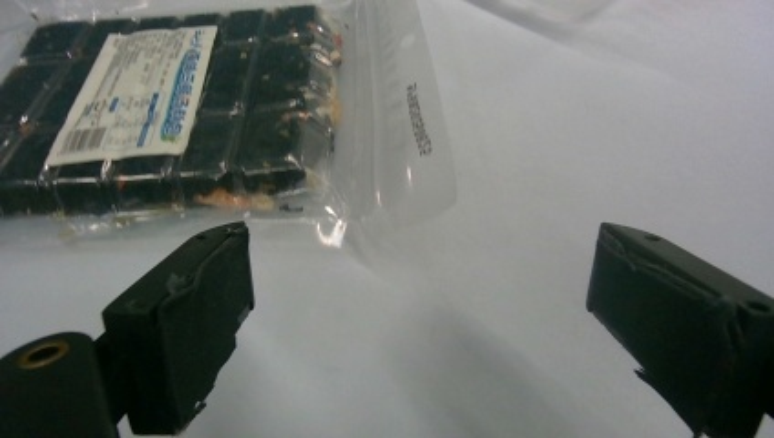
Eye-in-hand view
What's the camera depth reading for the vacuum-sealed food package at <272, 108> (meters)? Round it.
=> The vacuum-sealed food package at <272, 108> is at a depth of 0.18 metres.
